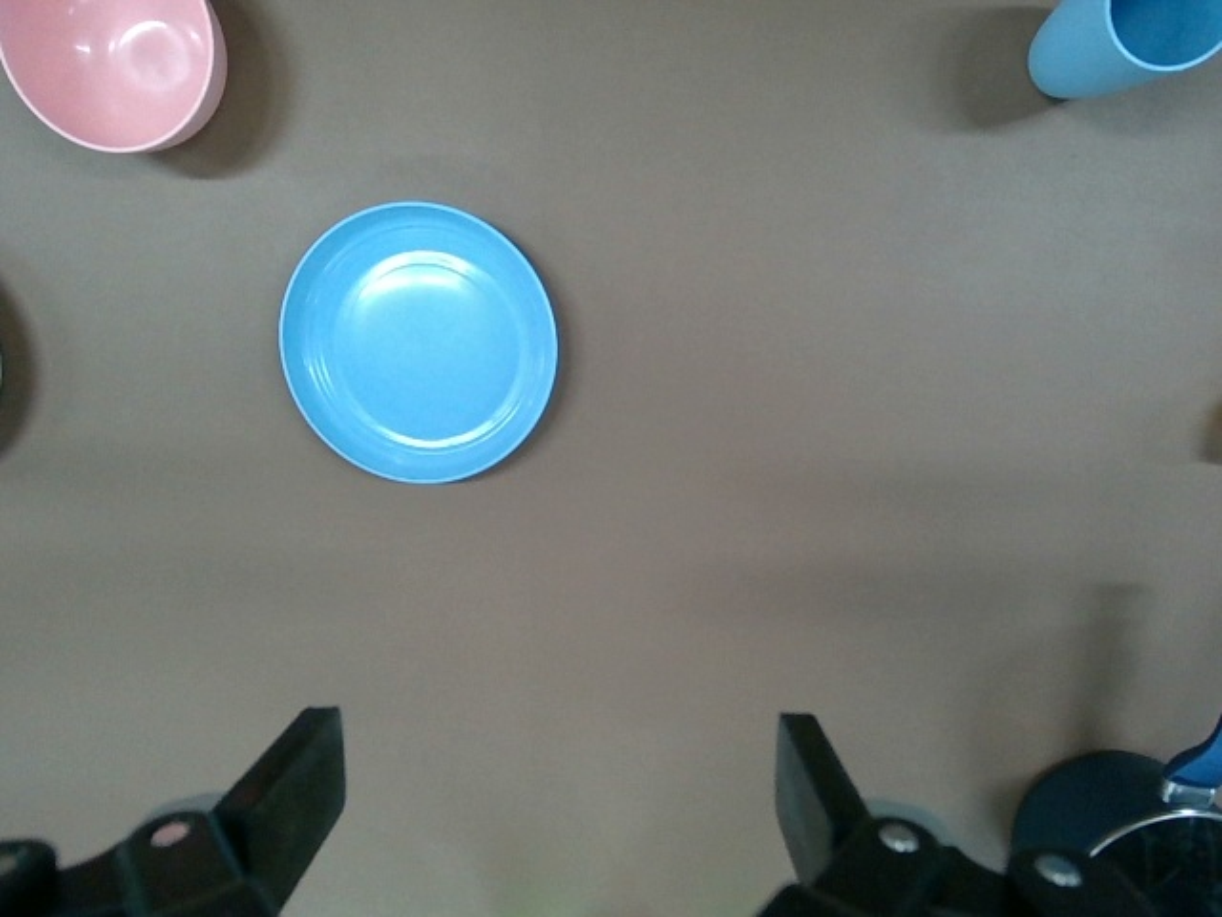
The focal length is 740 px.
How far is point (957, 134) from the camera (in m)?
0.513
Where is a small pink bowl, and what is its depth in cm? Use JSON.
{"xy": [121, 75], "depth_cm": 49.9}
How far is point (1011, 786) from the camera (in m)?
0.618
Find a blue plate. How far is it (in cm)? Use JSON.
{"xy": [417, 323], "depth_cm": 54.1}
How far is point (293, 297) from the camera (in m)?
0.524
